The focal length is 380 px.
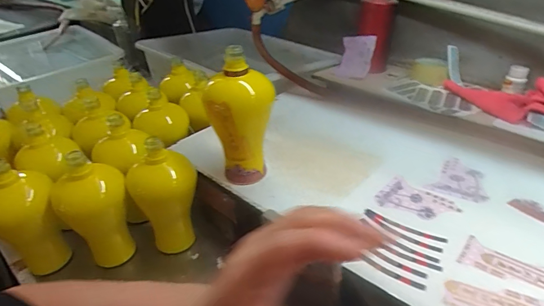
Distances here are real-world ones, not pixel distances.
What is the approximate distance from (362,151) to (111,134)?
428mm

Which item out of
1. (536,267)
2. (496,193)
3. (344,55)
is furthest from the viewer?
(344,55)

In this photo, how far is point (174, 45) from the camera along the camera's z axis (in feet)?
3.600

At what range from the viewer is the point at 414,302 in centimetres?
42.0

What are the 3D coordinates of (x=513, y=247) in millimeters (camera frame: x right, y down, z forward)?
(301, 118, 475)

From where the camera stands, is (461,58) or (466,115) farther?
(461,58)

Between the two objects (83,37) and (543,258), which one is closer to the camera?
(543,258)

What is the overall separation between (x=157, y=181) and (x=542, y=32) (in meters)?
0.761

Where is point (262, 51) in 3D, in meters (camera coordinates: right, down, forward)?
(-0.021, -0.234, 0.875)

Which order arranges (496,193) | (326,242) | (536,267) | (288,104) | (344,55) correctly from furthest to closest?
(344,55)
(288,104)
(496,193)
(536,267)
(326,242)

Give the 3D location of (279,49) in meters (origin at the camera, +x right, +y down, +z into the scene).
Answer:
(0.021, -0.316, 1.158)

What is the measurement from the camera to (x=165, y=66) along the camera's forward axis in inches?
40.39

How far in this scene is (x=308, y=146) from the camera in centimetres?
68.4

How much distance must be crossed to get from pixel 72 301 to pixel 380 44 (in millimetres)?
866

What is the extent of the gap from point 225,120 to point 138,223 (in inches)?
12.43

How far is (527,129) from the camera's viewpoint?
69.1 centimetres

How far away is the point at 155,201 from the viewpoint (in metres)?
0.596

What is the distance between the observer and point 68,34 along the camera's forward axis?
117.8cm

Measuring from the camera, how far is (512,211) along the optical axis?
0.535 metres

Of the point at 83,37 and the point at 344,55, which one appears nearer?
the point at 344,55

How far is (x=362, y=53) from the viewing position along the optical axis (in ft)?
3.010

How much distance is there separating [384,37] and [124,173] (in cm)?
69.1

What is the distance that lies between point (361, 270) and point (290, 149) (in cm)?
28.6
